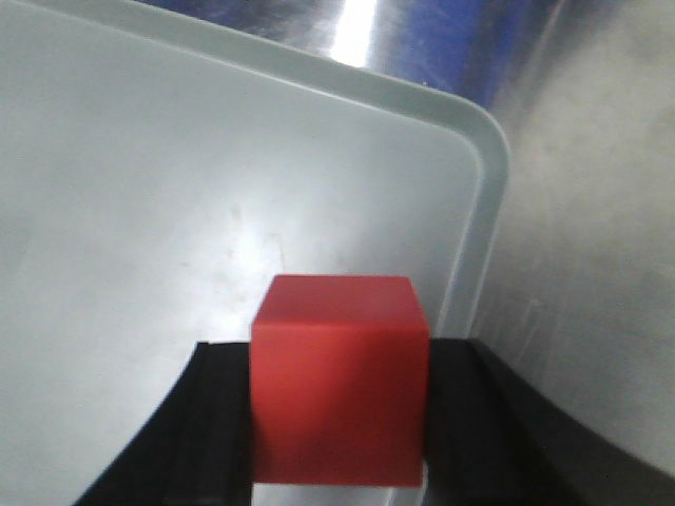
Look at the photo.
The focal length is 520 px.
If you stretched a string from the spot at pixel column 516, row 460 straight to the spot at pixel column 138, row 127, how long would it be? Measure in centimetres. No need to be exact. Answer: 23 centimetres
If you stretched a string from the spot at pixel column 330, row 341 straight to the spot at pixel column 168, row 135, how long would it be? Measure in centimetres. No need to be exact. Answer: 19 centimetres
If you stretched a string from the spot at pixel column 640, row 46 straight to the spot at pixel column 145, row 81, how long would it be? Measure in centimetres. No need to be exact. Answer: 25 centimetres
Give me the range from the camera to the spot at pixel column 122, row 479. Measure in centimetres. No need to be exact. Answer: 7 centimetres
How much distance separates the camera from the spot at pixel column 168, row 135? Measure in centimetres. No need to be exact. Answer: 26 centimetres
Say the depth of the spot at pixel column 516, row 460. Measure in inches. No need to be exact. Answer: 3 inches
